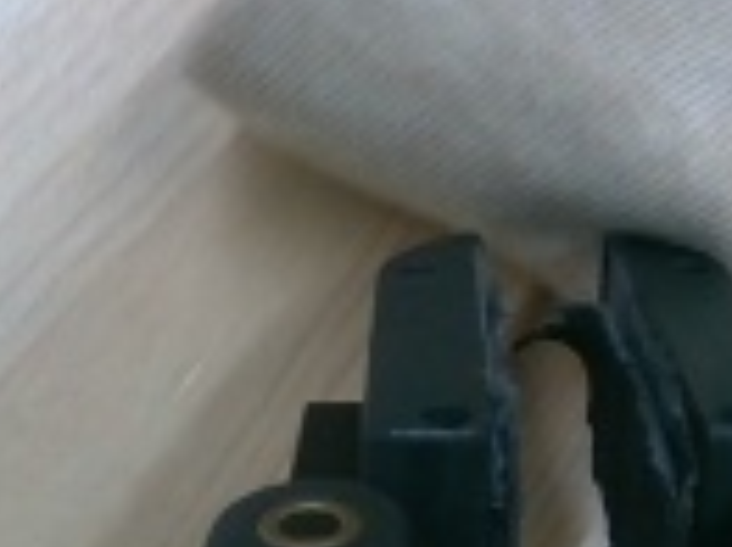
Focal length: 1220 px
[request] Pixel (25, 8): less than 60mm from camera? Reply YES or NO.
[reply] NO
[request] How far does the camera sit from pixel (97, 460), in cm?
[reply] 11.2cm
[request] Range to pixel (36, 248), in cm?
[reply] 11.7cm
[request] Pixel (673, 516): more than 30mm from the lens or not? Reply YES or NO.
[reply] YES
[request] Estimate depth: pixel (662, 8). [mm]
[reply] 95mm
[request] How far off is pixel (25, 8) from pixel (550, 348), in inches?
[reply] 2.4in
